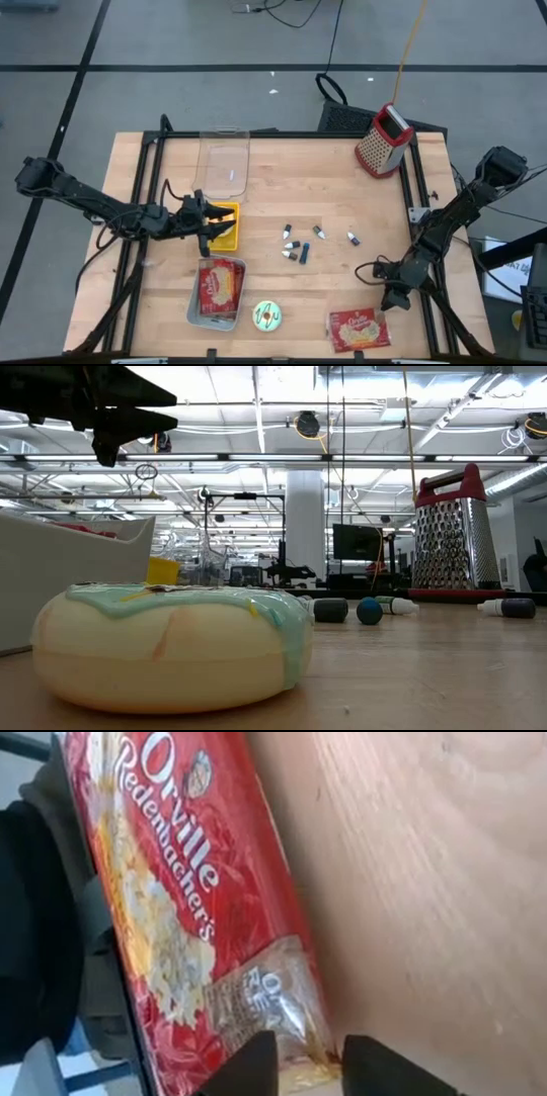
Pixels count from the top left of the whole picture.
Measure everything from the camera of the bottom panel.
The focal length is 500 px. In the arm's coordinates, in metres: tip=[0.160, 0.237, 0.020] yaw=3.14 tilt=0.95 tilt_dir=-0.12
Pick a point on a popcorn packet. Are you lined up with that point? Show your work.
Popcorn packet: pixel (175, 886)
Where the gripper would land if lowered vertically: (312, 1047)
Offset right in the picture ~ -0.056 m
Offset up in the picture ~ 0.031 m
Picture right, in the arm's axes = (cos(yaw), sin(yaw)) = (cos(3.14), sin(3.14)) = (-1.000, 0.002)
Picture up, in the arm's axes = (-sin(yaw), cos(yaw)) = (-0.002, -1.000)
Move = offset right * picture right + offset up * picture up = -0.056 * (-1.000, 0.002) + 0.031 * (-0.002, -1.000) = (0.056, -0.031) m
Goal = tip + move = (0.160, 0.237) + (0.056, -0.031) = (0.216, 0.206) m
Distance to move = sqrt(0.056**2 + (-0.031)**2) = 0.064 m
Lined up (within 0.02 m)? 0.064 >= 0.02, so no
